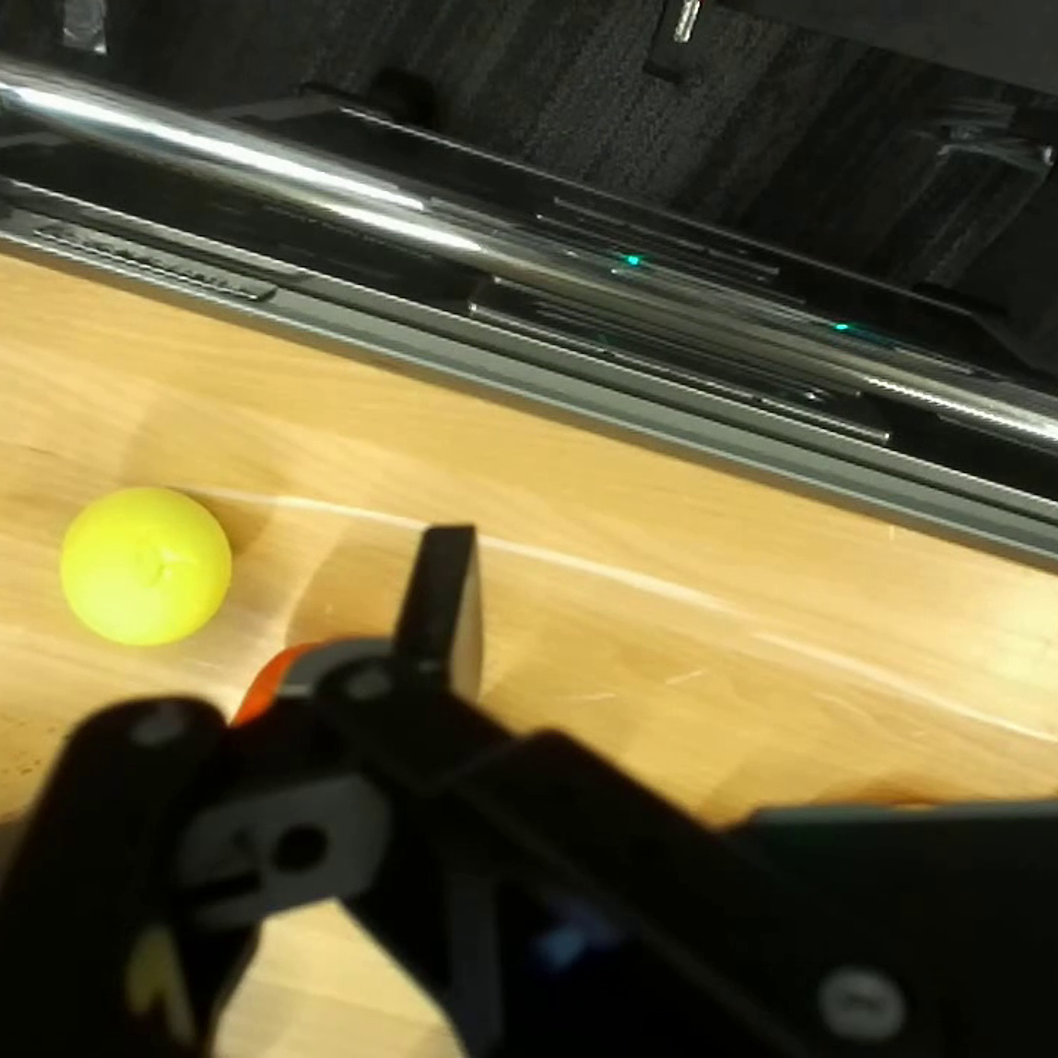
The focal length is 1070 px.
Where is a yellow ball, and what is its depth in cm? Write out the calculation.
Pixel: (144, 567)
Edge pixels: (146, 488), (146, 644)
Size in the image = 644 - 488 = 156 px
Physical size: about 5.8 cm
Depth = focal length * physical size / size in the image = 1070 * 5.8 / 156 = 39.8 cm
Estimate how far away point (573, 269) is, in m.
0.431
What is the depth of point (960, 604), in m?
0.438
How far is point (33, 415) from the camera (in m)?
0.426
